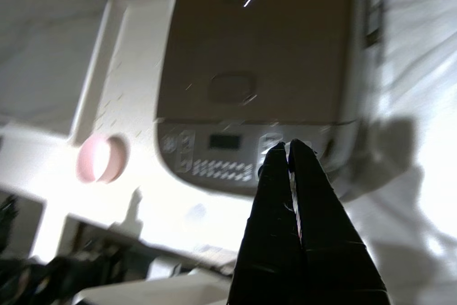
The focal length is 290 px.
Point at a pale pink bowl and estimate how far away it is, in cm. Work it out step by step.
Pixel: (102, 153)
Edges: (96, 180), (106, 138)
Apparent size = √((106 − 96)² + (180 − 138)²) = 43 px
Real size ≈ 11.1 cm
Distance = focal length × real size ÷ apparent size = 290 × 11.1 ÷ 43 = 74.9 cm
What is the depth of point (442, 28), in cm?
39.7
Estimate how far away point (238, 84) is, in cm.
30.8
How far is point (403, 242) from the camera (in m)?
0.39
